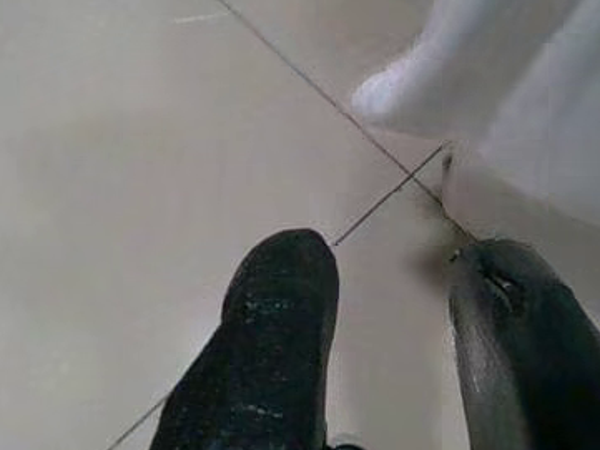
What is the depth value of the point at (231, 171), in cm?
About 73.7 centimeters from the camera.
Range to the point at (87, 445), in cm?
66.3 centimeters.
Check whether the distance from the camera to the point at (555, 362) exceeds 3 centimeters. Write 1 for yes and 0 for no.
1
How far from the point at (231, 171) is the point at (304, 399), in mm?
They're about 680 millimeters apart.
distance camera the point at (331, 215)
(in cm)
About 71.5 centimeters.
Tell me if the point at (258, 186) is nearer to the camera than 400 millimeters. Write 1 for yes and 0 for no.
0
